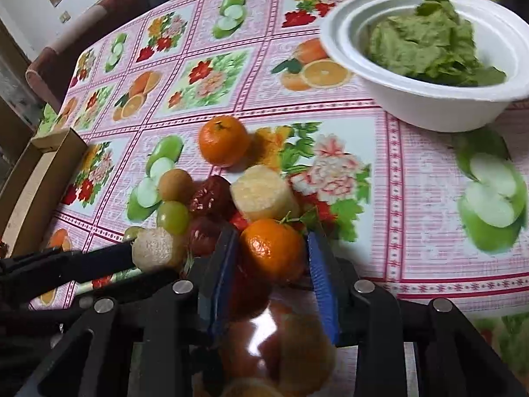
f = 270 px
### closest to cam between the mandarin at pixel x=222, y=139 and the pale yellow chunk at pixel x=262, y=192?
The pale yellow chunk.

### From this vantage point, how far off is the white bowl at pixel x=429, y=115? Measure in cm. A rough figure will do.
Around 12 cm.

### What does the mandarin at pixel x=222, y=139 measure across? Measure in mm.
Around 36 mm.

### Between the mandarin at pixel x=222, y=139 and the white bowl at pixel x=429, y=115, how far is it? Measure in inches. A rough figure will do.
Around 5 in.

